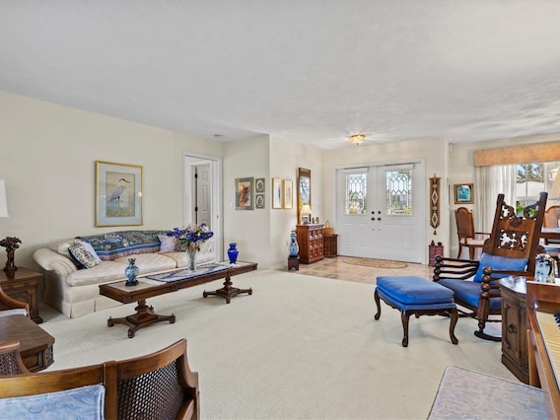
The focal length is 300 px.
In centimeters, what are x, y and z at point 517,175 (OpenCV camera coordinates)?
(482, -69, 617)

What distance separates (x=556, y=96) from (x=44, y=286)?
690cm

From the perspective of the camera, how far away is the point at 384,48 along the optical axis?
2.64 meters

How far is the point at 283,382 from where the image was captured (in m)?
2.07

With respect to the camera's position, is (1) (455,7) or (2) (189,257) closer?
(1) (455,7)

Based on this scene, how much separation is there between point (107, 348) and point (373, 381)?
2177 millimetres

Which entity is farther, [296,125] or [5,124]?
[296,125]

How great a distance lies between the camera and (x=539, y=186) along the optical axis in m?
6.00

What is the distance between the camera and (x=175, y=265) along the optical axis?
14.4ft

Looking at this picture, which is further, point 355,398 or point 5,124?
point 5,124

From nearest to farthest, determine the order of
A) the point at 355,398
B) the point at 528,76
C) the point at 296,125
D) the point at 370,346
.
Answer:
the point at 355,398, the point at 370,346, the point at 528,76, the point at 296,125

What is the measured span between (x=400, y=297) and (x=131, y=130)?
15.3 feet

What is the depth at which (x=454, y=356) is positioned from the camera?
2.42 metres

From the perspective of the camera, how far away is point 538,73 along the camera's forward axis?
10.5 ft

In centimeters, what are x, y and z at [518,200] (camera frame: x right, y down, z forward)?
(484, -19, 617)

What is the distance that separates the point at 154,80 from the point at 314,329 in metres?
3.13

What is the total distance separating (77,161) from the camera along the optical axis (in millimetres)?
4273

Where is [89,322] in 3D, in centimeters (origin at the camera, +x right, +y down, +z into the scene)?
(-202, 119, 318)

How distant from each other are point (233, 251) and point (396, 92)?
325 cm

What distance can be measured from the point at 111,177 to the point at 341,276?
4090 mm

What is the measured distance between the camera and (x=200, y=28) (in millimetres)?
2310

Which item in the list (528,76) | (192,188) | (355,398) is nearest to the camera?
(355,398)

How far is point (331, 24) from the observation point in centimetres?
227
